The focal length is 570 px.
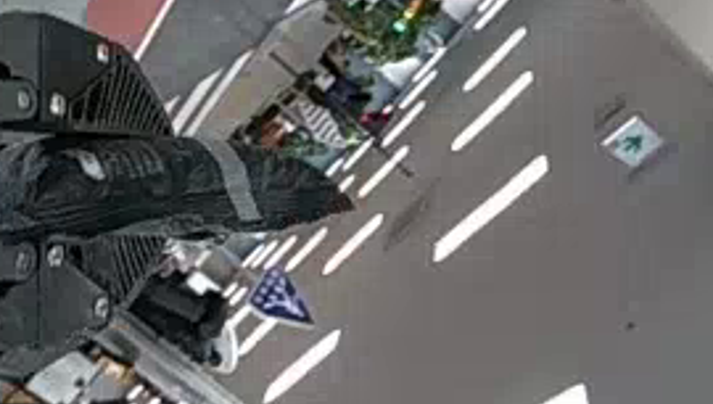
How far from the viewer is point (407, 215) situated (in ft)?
20.218

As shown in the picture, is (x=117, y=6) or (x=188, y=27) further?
(x=188, y=27)

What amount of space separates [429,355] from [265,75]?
4.326 m

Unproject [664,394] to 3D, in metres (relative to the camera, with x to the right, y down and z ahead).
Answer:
(1.146, 0.719, 2.155)

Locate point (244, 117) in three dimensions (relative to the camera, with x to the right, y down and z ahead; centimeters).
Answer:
(-150.4, -113.5, 760.5)

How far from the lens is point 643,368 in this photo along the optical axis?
2310mm

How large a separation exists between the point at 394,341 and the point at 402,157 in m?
3.781

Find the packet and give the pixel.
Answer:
(146, 183)

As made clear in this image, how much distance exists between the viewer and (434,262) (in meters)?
4.766

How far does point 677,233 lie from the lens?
2.630m

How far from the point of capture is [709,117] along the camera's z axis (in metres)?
2.951

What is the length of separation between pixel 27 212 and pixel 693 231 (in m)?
2.889

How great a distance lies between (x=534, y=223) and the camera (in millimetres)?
3848

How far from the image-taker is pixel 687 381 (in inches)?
83.11

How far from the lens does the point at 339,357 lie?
16.528 feet

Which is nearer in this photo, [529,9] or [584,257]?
[584,257]

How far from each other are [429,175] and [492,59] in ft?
5.942

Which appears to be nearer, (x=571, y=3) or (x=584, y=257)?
(x=584, y=257)
